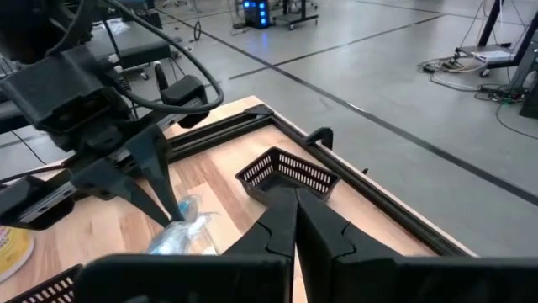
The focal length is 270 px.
Counting only the direction the gripper points, the packet at (181, 234) is ahead of the jaw tips by 3.2 in.
The packet at (181, 234) lies to the gripper's left.
According to the wrist camera, the packet at (181, 234) sits relative to the claw's center line at 3.1 in down.
